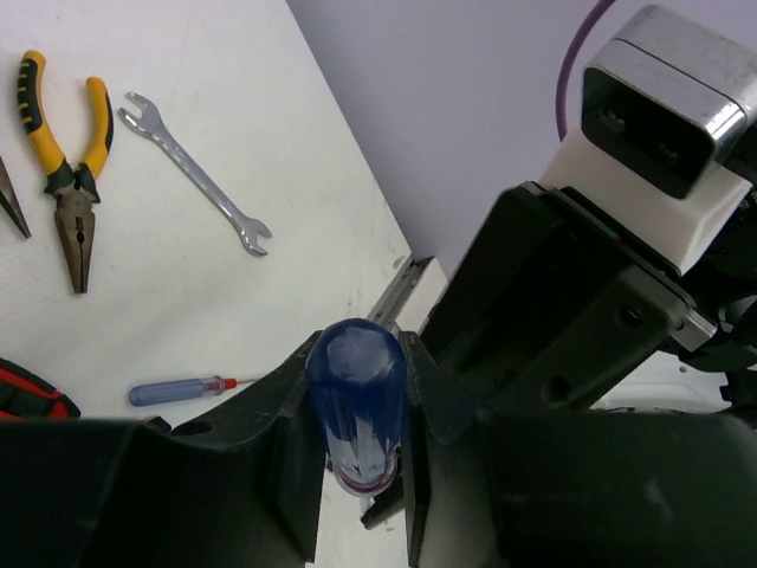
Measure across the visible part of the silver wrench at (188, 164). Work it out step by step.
Physical size: about 13.8 cm
Edges: (141, 115), (257, 237)
Size in pixels = sqrt((257 - 141)^2 + (237 - 115)^2) = 168 px
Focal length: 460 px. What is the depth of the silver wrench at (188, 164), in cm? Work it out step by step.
Distance from the camera = focal length * physical size / size in pixels = 460 * 13.8 / 168 = 37.8 cm
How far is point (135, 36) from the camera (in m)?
0.38
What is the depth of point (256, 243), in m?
0.44
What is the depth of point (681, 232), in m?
0.15
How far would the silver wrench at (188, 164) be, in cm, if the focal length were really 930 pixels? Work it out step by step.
Distance from the camera = focal length * physical size / size in pixels = 930 * 13.8 / 168 = 76.4 cm
